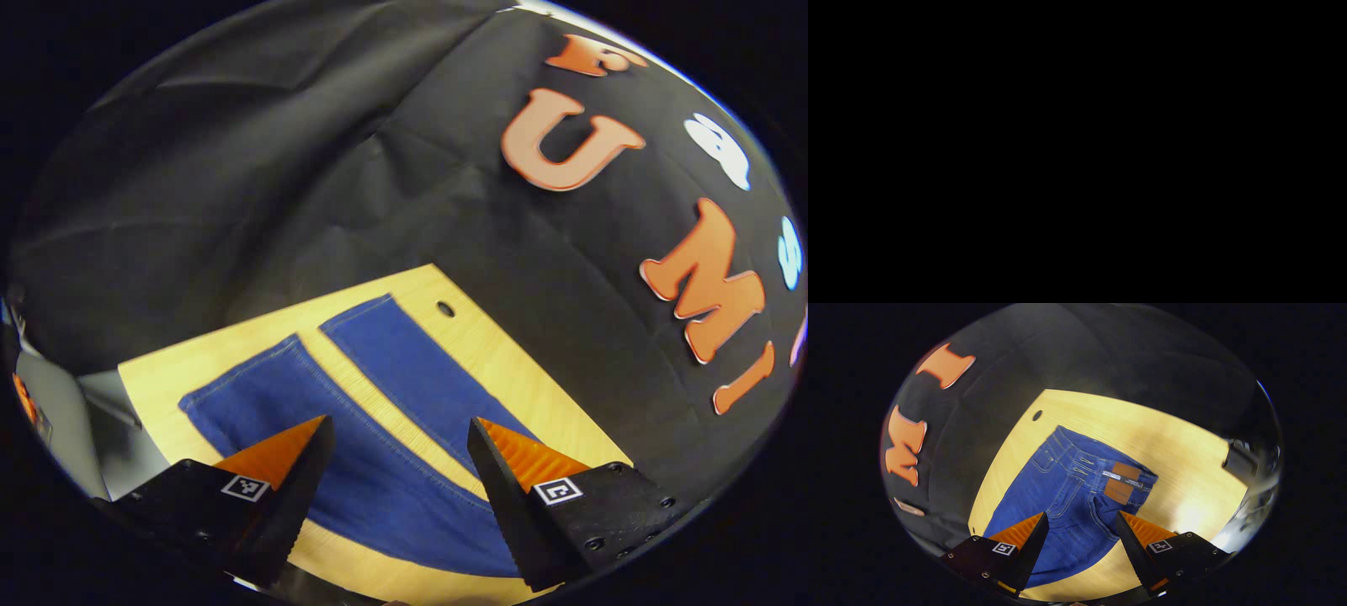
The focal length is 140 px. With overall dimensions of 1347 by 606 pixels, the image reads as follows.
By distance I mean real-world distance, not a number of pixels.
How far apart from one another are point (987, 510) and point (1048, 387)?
67.5cm

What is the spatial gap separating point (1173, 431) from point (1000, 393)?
0.563 metres

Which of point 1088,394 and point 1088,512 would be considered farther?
point 1088,394

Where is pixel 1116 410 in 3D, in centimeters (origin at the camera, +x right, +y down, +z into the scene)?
(9.1, -12.9, 29.6)

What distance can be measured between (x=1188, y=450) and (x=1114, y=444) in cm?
14.8

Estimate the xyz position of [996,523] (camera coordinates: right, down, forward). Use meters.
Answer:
(-0.294, 0.267, 0.363)

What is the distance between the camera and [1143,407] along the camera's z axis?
0.261 meters

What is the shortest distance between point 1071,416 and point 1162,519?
1.165 ft

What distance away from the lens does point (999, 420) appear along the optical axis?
0.466 m

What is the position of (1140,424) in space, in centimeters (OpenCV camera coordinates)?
(12.8, -7.7, 25.0)

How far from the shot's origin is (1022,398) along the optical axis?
47.7 centimetres

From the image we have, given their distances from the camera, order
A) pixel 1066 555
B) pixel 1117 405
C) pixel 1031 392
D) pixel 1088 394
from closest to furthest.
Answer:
pixel 1066 555 → pixel 1117 405 → pixel 1088 394 → pixel 1031 392

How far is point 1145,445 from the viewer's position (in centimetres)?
23.0

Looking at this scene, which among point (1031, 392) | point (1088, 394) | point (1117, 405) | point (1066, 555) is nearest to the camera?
point (1066, 555)

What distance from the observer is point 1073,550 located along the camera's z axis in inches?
7.78

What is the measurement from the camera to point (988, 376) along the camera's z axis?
31.7 centimetres

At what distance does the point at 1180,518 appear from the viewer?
14.6 centimetres

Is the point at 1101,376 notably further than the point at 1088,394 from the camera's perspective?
Yes

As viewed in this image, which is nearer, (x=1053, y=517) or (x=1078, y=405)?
(x=1053, y=517)

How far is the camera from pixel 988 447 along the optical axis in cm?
49.4

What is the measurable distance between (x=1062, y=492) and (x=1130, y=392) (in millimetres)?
694

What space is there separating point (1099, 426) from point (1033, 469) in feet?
0.696

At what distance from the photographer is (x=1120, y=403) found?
0.300m
